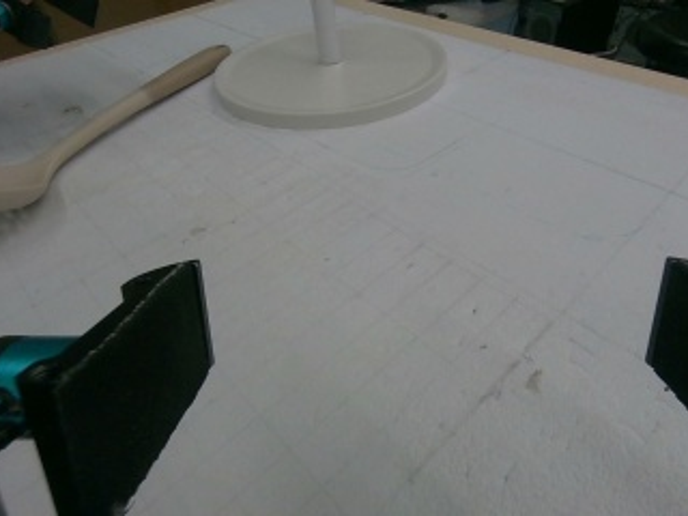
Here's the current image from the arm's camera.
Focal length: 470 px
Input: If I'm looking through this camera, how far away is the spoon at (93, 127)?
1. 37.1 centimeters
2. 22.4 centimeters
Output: 1
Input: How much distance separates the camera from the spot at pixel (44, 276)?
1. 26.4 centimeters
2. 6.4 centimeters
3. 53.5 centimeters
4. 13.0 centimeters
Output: 1
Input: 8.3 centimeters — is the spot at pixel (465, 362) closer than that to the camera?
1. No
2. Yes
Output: 1
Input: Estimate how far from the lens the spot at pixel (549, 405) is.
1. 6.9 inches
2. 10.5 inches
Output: 1
